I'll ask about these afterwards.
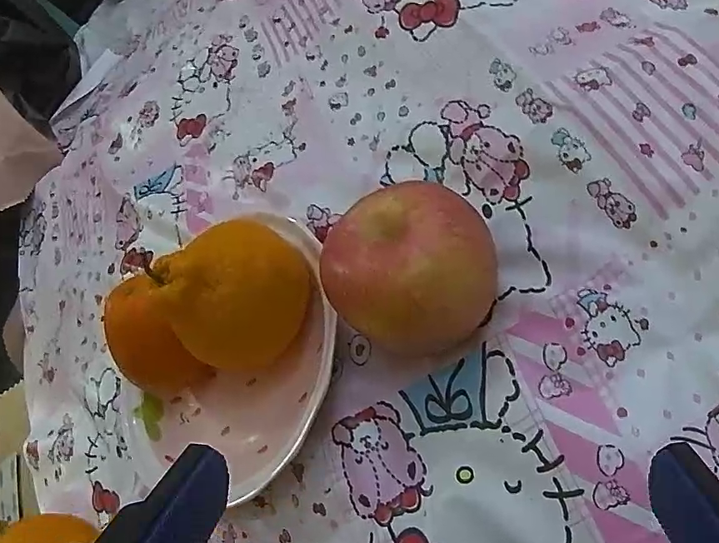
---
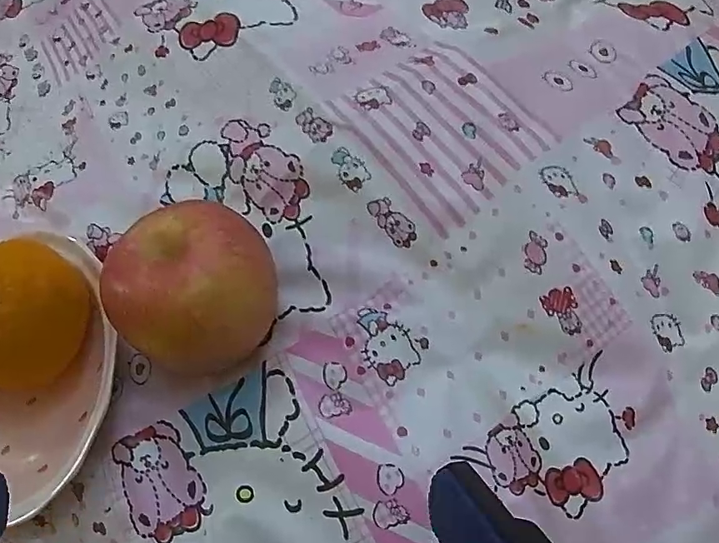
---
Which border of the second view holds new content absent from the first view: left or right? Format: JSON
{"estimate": "right"}
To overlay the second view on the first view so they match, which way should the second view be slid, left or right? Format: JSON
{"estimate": "right"}
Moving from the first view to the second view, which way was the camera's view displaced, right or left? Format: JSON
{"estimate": "right"}
